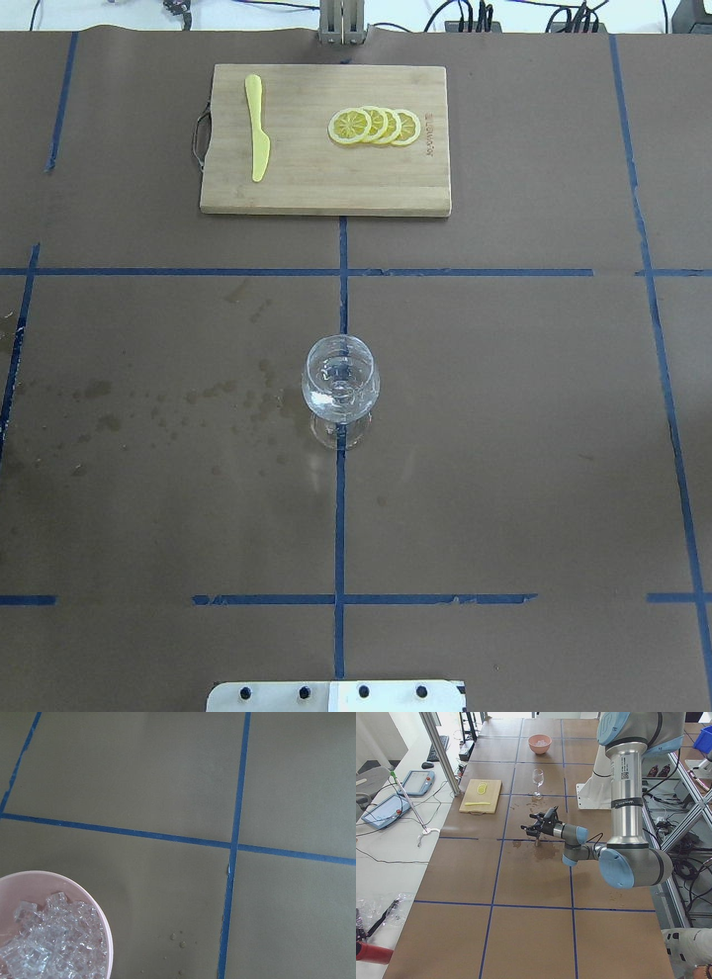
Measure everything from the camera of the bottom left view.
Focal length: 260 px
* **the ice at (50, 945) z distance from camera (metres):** 0.33
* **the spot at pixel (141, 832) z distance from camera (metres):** 0.42
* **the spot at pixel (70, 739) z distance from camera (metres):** 0.48
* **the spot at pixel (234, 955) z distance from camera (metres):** 0.36
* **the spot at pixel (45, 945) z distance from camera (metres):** 0.33
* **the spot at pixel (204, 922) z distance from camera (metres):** 0.38
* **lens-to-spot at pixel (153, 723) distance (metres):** 0.48
